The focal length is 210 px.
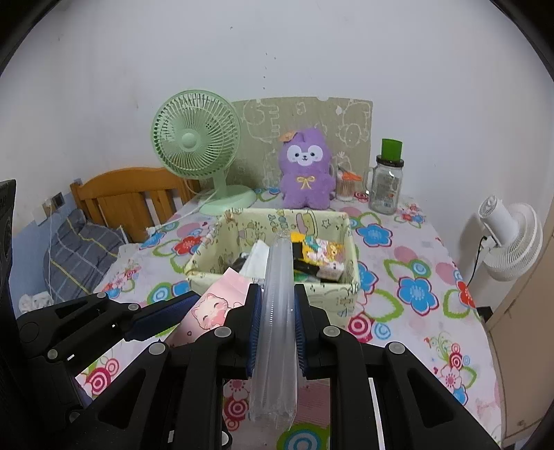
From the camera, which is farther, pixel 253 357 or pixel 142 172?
pixel 142 172

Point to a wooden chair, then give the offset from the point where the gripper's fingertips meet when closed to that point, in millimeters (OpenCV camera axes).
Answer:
(128, 197), offset (-652, -210, 640)

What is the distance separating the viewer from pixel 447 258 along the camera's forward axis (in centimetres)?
33.6

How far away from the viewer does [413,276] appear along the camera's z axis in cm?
31.5

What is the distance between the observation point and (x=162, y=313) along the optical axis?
0.109m

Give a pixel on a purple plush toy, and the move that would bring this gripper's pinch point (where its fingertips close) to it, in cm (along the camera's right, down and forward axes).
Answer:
(304, 169), offset (7.1, -20.0, 36.9)

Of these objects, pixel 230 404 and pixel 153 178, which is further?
pixel 153 178

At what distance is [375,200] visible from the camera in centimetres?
48.6

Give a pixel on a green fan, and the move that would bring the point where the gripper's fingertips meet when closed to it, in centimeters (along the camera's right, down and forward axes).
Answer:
(195, 138), offset (-16.7, -24.2, 25.9)

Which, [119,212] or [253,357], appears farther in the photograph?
[119,212]

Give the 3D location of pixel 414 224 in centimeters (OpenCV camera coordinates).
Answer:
(34.6, -3.1, 44.7)

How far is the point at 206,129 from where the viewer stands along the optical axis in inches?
15.10

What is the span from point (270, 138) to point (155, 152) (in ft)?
1.070

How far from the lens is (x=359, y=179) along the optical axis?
481 millimetres

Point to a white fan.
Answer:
(508, 238)

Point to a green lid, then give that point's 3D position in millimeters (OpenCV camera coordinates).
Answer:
(392, 150), at (269, -200, 409)

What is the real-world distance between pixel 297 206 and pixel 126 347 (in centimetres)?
47.5

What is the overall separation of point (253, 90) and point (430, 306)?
2.159 feet

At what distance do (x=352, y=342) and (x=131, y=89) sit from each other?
0.939 m

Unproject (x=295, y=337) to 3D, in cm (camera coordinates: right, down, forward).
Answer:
(0.9, 4.7, 9.1)

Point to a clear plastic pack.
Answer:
[277, 321]

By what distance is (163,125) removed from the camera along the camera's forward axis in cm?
38.2

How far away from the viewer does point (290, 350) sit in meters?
0.086
